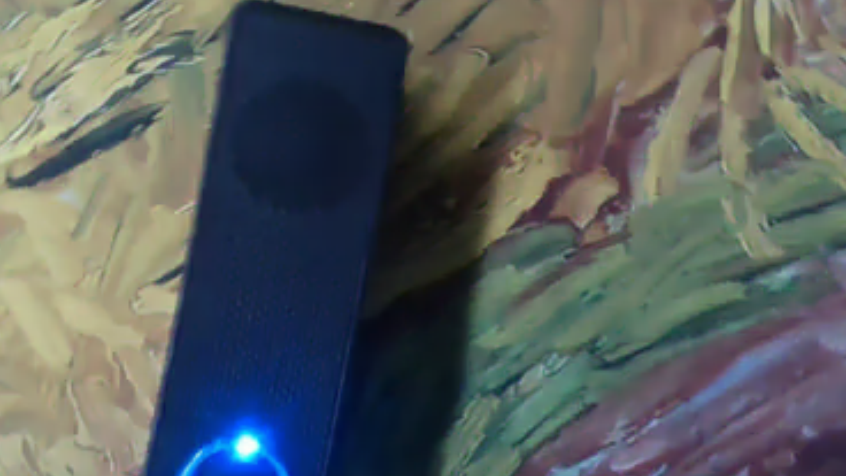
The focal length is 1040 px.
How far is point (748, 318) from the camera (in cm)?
37.8
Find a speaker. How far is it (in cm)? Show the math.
Position in the image: (306, 120)
Edge pixels: (185, 279), (359, 313)
Span in the image = √((359 − 185)² + (313 − 279)²) = 177 px
True span ≈ 5.4 cm
Distance from the camera = focal length × true span ÷ span in the image = 1040 × 5.4 ÷ 177 = 31.7 cm
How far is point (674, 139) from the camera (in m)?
0.38
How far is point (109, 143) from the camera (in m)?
0.38
